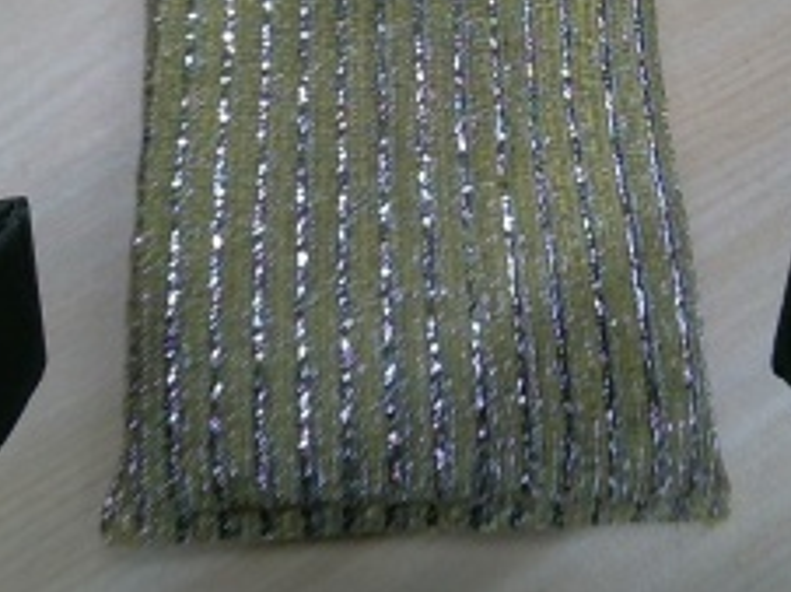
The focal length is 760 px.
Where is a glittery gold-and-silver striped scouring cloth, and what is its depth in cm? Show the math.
Location: (418, 366)
Endpoints: (145, 159), (670, 159)
Size in pixels = 670 - 145 = 525 px
Actual size ≈ 9.2 cm
Depth = focal length · actual size / size in pixels = 760 · 9.2 / 525 = 13.3 cm
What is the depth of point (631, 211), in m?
0.132
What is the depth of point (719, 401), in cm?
12.8
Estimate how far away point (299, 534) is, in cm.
12.0
